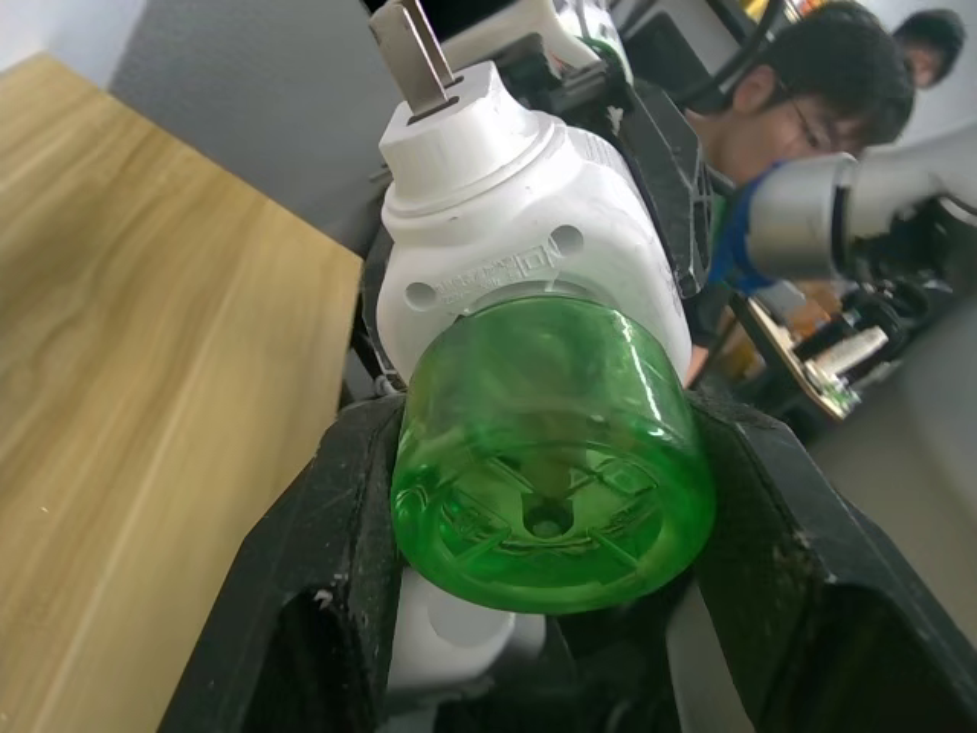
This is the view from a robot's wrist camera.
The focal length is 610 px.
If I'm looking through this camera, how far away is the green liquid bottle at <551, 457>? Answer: 7.1 centimeters or so.
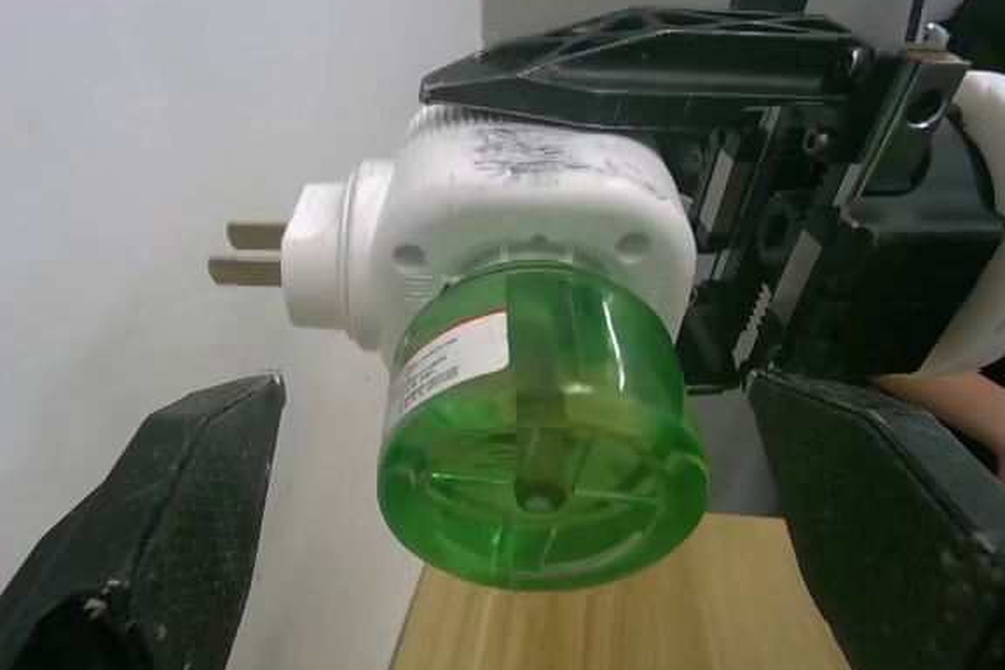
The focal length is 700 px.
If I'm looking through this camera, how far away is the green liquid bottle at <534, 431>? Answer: 8.1 centimeters or so.
